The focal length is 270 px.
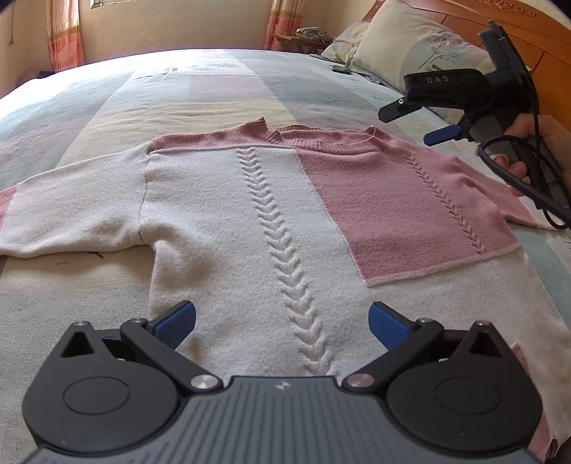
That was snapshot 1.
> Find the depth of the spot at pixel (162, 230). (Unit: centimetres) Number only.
18.5
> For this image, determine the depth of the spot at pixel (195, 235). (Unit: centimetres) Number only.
19.4
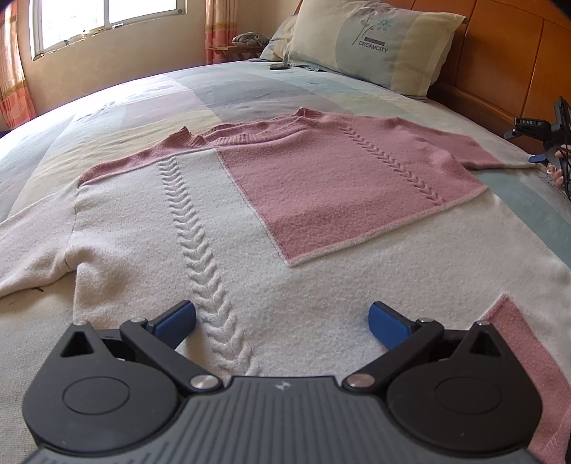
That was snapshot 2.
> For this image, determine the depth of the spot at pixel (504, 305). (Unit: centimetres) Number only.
14.9
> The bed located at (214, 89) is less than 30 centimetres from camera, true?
no
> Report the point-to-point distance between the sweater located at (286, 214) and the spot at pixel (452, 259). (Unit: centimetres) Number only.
14.1
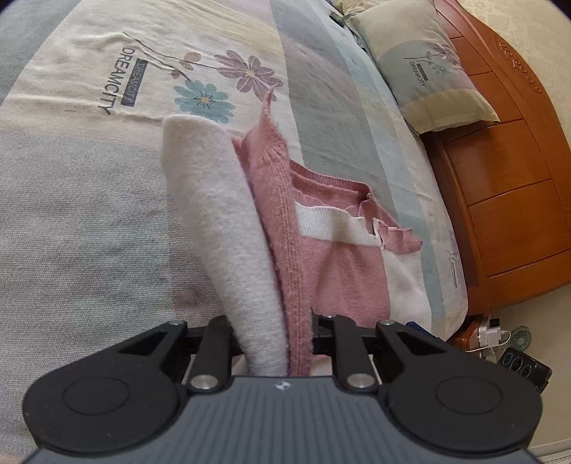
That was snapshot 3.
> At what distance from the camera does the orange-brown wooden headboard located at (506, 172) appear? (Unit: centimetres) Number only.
68.4
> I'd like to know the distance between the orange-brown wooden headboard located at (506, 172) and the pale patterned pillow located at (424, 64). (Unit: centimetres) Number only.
47.5
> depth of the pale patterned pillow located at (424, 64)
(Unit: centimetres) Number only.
69.1
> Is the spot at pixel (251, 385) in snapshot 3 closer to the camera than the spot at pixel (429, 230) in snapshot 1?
yes
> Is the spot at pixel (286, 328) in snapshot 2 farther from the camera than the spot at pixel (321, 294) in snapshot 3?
no
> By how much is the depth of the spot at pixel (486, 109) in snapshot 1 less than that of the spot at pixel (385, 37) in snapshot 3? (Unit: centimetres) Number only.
58.2
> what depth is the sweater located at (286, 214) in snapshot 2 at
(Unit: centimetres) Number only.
20.9
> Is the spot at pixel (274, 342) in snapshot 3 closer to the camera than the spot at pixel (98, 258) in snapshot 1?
yes
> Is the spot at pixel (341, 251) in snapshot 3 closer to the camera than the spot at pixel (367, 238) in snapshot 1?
no
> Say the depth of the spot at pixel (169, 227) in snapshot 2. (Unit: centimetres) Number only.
20.0
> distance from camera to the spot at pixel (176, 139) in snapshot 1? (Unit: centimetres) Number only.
28.8
